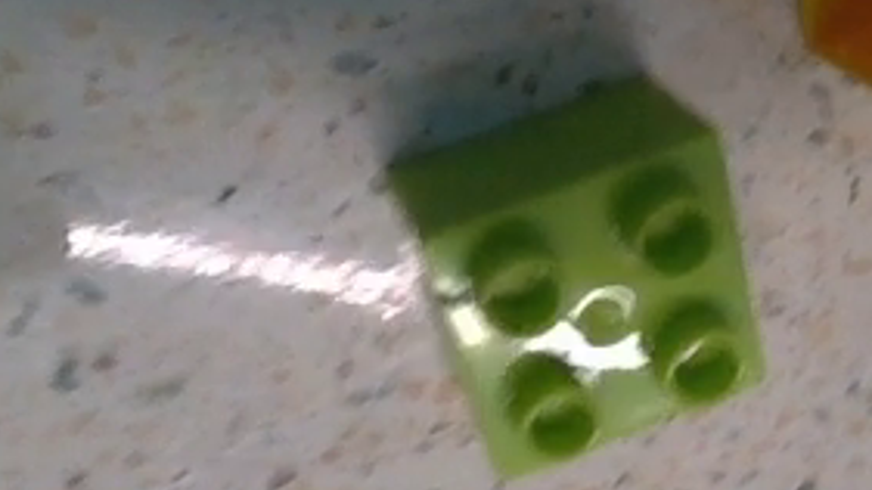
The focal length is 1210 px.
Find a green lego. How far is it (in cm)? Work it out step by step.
Pixel: (575, 231)
Opposite edges: (536, 115), (648, 424)
Size in the image = sqrt((648 - 536)**2 + (424 - 115)**2) = 329 px
Physical size ~ 3.5 cm
Distance = focal length * physical size / size in the image = 1210 * 3.5 / 329 = 12.9 cm
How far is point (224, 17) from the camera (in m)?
0.121
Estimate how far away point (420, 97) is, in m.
0.129
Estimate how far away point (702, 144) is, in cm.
11.7
